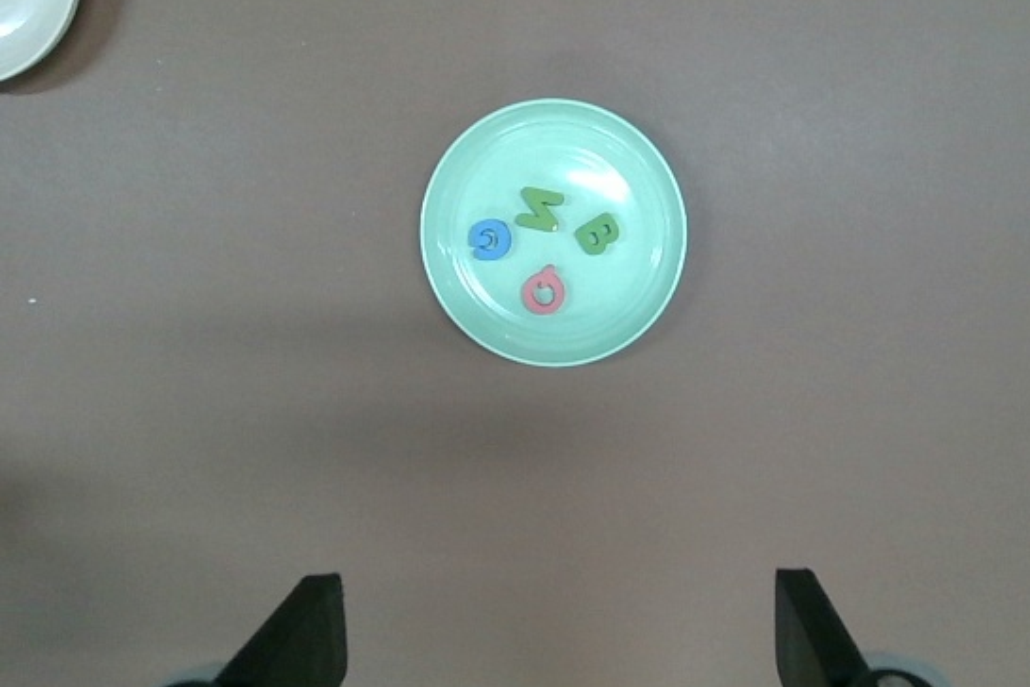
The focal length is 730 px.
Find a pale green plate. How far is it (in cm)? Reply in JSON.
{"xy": [555, 219], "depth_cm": 56.2}
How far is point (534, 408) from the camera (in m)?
0.588
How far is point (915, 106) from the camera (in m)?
0.551
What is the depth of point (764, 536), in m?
0.600
